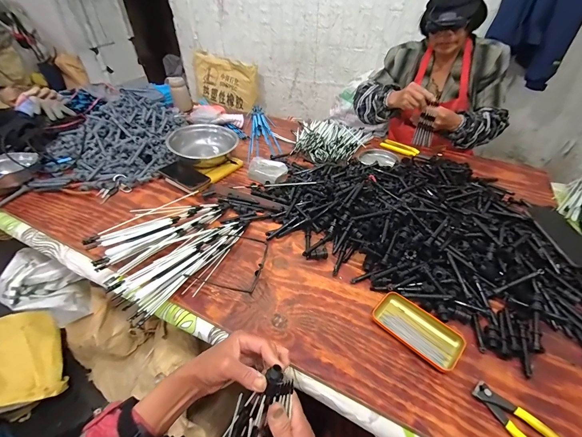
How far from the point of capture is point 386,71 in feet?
3.85

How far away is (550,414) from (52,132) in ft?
5.00

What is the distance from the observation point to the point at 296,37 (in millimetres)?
1903

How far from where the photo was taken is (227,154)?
36.15 inches

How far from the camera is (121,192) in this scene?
85.5 centimetres

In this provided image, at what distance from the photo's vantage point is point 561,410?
16.12 inches

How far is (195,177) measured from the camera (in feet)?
3.31

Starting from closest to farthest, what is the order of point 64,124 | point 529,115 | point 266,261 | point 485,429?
point 485,429
point 266,261
point 64,124
point 529,115

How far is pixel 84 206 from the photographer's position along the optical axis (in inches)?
31.94

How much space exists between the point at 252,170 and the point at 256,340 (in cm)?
55.1

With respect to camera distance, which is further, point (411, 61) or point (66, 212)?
point (411, 61)

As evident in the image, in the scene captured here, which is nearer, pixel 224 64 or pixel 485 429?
pixel 485 429

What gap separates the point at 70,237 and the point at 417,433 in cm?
85.0

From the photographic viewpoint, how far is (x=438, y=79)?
44.82 inches

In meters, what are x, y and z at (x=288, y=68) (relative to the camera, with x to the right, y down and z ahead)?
(-0.016, -1.098, 2.045)

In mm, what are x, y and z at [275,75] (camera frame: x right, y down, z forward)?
(-116, -1080, 2107)

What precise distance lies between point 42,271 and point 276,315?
2.404ft

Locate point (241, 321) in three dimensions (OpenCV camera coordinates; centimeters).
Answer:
(-9.4, 19.4, 52.6)

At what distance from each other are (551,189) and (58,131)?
5.592 ft

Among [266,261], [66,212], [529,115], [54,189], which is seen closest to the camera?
[266,261]

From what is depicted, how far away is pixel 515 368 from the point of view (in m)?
0.46

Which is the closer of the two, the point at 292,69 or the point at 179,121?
the point at 179,121

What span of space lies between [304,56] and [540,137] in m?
1.53
